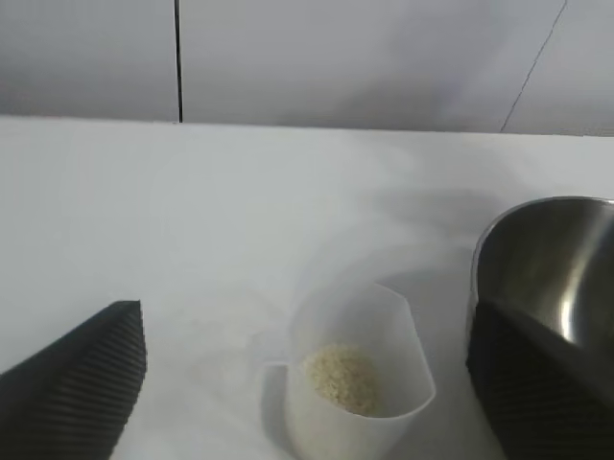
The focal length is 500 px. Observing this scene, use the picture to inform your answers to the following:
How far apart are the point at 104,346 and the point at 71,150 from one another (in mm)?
405

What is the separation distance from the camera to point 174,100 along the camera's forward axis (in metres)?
0.514

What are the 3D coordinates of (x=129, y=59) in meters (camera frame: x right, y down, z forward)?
(-0.176, -0.152, 0.480)

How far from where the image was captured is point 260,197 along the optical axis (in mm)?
424

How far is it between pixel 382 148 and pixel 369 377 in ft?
0.867

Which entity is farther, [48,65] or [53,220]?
[48,65]

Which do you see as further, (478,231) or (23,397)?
(478,231)

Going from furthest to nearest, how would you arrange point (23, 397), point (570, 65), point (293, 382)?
point (570, 65) > point (293, 382) > point (23, 397)

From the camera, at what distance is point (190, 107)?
525 millimetres

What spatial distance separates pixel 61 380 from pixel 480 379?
0.089m

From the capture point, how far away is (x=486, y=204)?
440 mm

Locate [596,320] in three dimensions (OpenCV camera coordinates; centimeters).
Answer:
(18.4, 6.7, 32.5)

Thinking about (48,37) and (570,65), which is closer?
(48,37)

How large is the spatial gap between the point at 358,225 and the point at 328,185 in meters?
0.057

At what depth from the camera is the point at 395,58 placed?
52.7 centimetres

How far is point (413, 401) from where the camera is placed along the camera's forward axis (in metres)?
0.288

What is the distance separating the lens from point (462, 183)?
1.519ft

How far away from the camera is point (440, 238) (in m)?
0.402

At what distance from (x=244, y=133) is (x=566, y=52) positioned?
1.211 ft

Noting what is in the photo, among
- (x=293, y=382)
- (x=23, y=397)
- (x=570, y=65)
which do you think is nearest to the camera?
(x=23, y=397)

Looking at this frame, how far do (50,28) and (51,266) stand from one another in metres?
0.234

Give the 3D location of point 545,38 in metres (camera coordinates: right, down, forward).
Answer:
(0.251, -0.193, 0.540)

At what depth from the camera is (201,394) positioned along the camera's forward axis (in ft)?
0.938
